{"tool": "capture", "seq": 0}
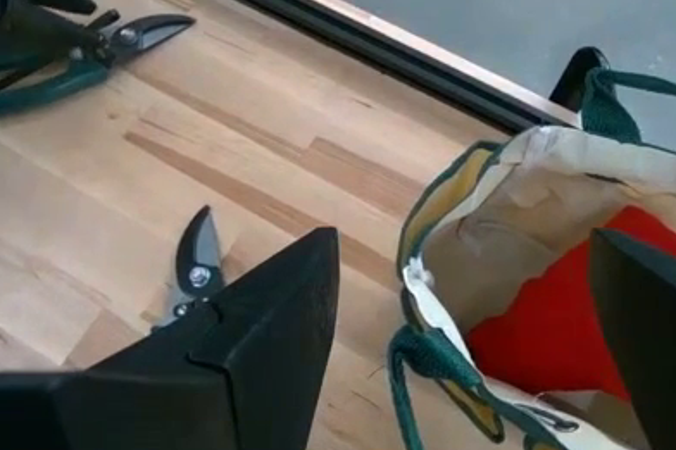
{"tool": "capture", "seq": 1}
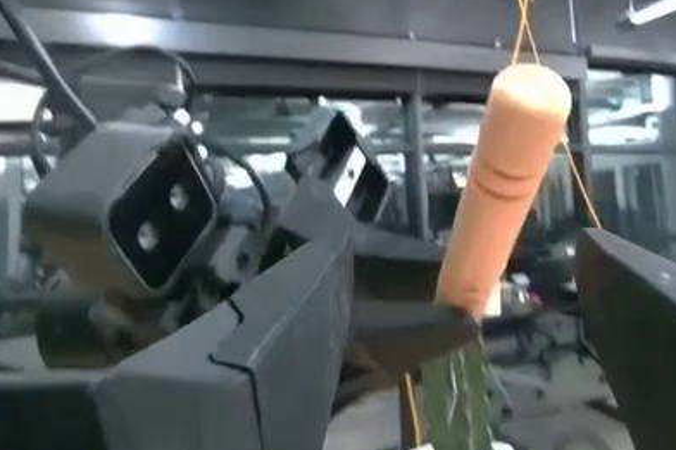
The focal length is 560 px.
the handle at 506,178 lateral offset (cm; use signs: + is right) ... +0.9
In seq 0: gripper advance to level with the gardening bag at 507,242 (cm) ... 22.6
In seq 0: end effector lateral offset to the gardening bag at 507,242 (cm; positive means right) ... +4.6
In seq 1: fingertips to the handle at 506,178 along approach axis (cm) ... 2.1
